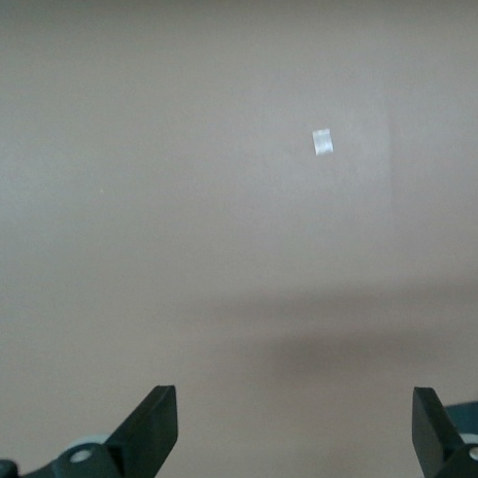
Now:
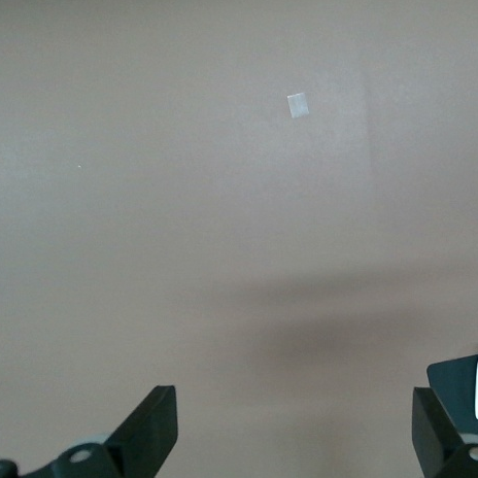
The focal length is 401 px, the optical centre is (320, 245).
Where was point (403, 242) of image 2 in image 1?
[420, 282]
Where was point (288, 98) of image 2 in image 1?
[314, 134]
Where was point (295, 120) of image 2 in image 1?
[319, 156]
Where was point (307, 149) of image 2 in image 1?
[329, 186]
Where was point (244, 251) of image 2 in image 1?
[261, 283]
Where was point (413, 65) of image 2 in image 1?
[438, 109]
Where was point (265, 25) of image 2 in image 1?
[294, 63]
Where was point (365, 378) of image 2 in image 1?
[376, 417]
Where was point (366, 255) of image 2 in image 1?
[383, 293]
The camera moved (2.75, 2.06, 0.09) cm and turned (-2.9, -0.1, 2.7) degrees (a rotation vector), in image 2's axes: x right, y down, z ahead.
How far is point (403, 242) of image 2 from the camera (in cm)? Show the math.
Same point in image 1: (420, 282)
Lens distortion: small
Without the rotation = (420, 282) rotated by (2.9, 0.1, -2.7) degrees = (422, 257)
Shift in x = 422 - 403 = 19 px
Pixels from centre = 422 - 320 = 102 px
Depth = (focal length × move right - pixels from centre × move ahead) / shift = (401 × 2.75 - 102 × 0.09) / 19 = (1102.75 - 9.18) / 19 = 1093.57 / 19 = 57.6 cm
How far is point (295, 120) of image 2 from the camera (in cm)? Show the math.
Same point in image 1: (319, 156)
Lens distortion: small
Without the rotation = (319, 156) rotated by (2.9, 0.1, -2.7) degrees = (315, 135)
Shift in x = 315 - 295 = 20 px
Pixels from centre = 315 - 320 = -5 px
Depth = (focal length × move right - pixels from centre × move ahead) / shift = (401 × 2.75 - (-5) × 0.09) / 20 = (1102.75 - (-0.45)) / 20 = 1103.2 / 20 = 55.2 cm
